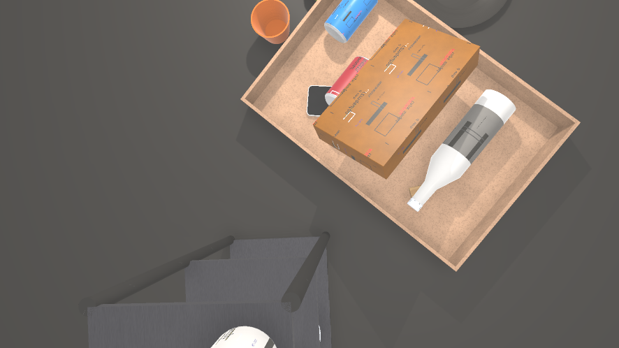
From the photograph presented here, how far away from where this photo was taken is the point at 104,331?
45.9 centimetres

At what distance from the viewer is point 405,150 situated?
2.580 ft

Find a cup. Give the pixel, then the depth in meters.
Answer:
(271, 20), 0.995 meters

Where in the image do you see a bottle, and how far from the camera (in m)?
(464,144), 0.869 m

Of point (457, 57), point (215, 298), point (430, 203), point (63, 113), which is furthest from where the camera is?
point (63, 113)

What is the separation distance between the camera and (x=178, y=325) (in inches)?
17.72

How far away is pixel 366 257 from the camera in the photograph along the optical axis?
3.163 feet

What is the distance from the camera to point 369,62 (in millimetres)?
858

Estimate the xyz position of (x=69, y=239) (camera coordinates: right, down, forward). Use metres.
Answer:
(-0.609, 0.166, 1.045)

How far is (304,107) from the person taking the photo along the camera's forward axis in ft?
3.228

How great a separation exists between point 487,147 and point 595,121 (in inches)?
9.40

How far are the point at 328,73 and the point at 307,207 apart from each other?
0.323 metres

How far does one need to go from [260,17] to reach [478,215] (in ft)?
2.220

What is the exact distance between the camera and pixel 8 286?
1.061 meters

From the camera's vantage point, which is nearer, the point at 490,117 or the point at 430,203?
the point at 490,117

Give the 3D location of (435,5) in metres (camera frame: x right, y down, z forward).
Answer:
(0.291, -0.389, 0.950)

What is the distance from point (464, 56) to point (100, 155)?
884mm

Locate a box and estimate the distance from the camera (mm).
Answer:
(397,96), 802 mm

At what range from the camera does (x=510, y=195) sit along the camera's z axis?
88.4cm

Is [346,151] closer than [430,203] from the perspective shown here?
Yes
